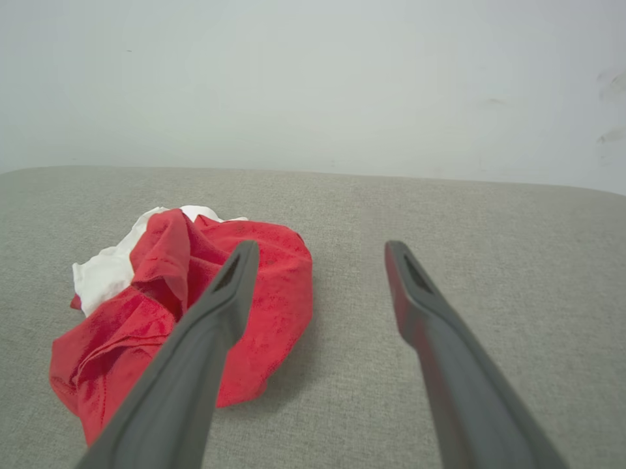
How far off is the garment at pixel (162, 312) from whoever took this picture?
A: 95.1 cm
B: 44.4 cm
C: 20.7 cm
D: 9.7 cm

C

How far off is the point at (117, 225) from whoever took this picture?
A: 37.4 cm
B: 26.4 cm

A

How far off is the point at (22, 188) from whoever took this picture?
A: 8.3 cm
B: 49.5 cm
C: 27.3 cm
D: 15.0 cm

B

How far off is the point at (405, 22) from whoever took this picture?
A: 24.1 cm
B: 178.0 cm
C: 91.5 cm
D: 47.0 cm

D

How far off is the point at (463, 129) from whoever took this picture?
A: 54.4 cm
B: 19.5 cm
C: 38.6 cm
D: 27.4 cm

A

How far off is the point at (229, 33) from whoever took this picture?
A: 33.2 cm
B: 52.6 cm

B

Where along the depth axis is the point at (19, 421), counting from the camera?
A: 92.6 cm
B: 44.3 cm
C: 193.3 cm
D: 21.2 cm

D

For this image, determine the depth of the point at (617, 162).
A: 104.7 cm
B: 51.9 cm
C: 211.1 cm
D: 25.8 cm

B

